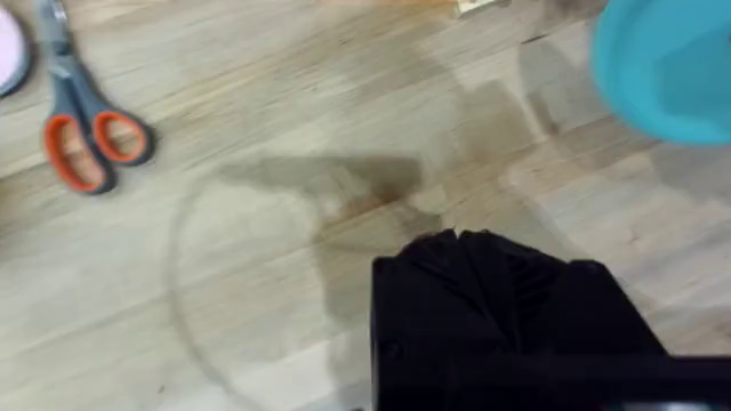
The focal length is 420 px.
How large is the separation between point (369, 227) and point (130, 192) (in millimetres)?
203

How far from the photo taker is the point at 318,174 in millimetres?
363

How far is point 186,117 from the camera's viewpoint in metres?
0.351

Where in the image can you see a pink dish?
(6, 46)

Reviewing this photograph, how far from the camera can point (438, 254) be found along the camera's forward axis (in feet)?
0.568

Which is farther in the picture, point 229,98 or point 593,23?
point 593,23

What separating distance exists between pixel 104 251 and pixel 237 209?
113mm

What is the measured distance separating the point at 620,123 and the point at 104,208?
18.42 inches

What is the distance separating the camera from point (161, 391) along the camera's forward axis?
1.157ft

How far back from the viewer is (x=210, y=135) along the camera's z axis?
0.353 metres

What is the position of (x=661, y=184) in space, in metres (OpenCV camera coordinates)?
(0.287, -0.024, 0.398)

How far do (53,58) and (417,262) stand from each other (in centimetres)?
34.3

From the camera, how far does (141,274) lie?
34.9 cm

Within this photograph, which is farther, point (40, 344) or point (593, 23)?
point (593, 23)

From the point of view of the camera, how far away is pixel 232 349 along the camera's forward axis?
35.8 centimetres

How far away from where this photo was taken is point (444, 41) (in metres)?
0.374

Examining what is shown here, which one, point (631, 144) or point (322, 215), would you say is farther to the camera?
point (631, 144)

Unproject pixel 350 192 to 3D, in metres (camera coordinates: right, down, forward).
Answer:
(-0.011, -0.015, 0.366)
